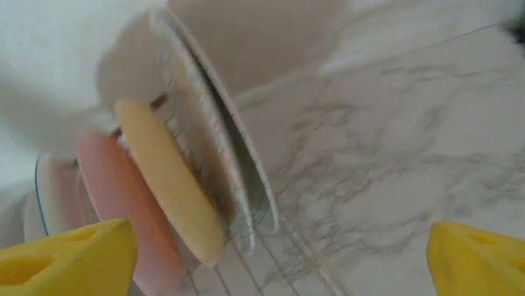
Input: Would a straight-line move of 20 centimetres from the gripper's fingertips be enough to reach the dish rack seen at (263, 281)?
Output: no
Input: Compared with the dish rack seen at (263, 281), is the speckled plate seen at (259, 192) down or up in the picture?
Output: up
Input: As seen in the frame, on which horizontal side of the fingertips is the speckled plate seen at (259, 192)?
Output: left
